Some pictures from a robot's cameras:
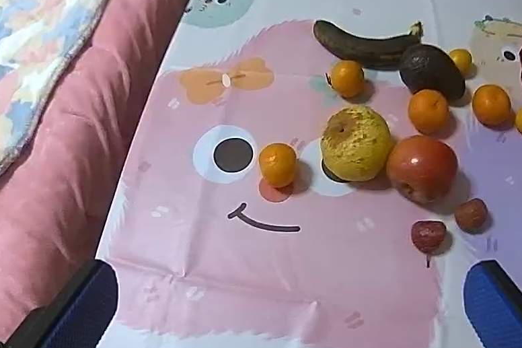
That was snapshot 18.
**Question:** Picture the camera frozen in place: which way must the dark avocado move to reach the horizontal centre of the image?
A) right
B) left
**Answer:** B)

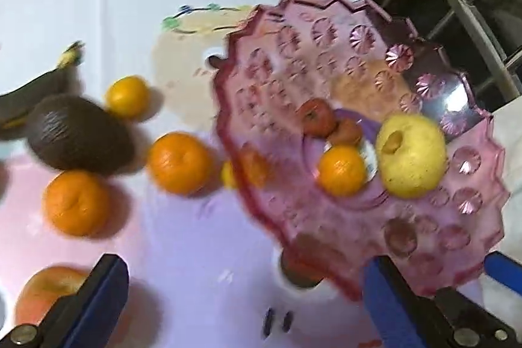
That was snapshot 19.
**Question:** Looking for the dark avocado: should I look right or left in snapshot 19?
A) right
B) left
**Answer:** B)

